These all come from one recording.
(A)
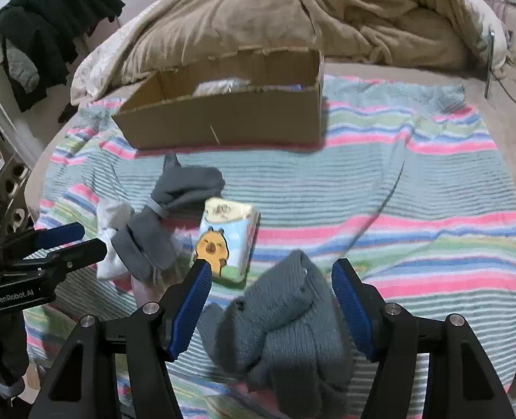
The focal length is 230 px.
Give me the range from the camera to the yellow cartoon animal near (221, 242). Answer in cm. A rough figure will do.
19
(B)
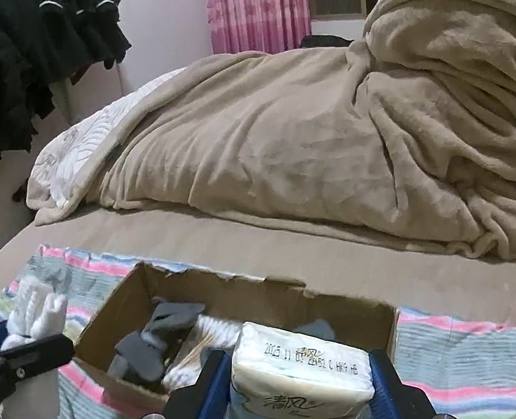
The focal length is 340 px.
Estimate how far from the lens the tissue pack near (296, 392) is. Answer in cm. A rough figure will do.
9
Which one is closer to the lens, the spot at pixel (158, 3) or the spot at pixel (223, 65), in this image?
spot at pixel (223, 65)
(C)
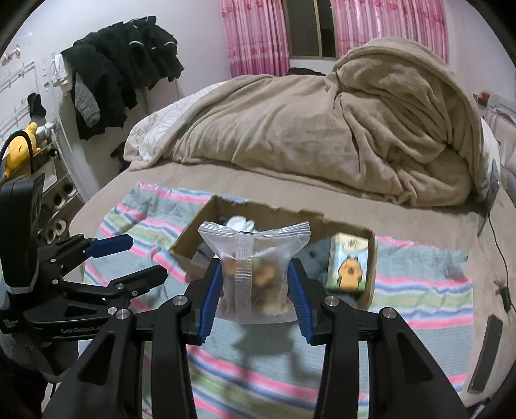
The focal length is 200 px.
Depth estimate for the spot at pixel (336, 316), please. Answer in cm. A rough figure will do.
6
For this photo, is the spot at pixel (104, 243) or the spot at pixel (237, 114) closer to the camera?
spot at pixel (104, 243)
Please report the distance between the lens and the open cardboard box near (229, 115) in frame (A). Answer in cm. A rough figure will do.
21
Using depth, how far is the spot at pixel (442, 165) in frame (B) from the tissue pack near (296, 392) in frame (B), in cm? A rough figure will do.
39
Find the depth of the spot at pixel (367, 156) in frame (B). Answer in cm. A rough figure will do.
43
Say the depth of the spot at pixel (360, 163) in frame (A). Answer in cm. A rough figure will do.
20
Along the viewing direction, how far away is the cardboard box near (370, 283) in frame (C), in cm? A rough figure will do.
18
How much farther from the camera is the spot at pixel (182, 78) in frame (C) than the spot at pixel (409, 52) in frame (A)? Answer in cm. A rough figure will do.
147
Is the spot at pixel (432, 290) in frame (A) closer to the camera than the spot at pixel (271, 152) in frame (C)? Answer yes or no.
yes
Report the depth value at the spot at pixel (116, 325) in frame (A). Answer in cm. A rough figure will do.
7
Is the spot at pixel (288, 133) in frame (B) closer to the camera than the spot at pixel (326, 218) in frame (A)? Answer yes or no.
no
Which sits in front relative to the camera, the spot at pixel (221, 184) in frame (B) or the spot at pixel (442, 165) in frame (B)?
spot at pixel (442, 165) in frame (B)
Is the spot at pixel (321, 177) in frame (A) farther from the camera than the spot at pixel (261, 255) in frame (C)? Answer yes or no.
yes
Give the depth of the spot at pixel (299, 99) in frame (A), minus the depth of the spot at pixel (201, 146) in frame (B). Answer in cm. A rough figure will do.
-36
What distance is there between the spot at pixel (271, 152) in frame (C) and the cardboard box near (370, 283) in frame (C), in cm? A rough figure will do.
38
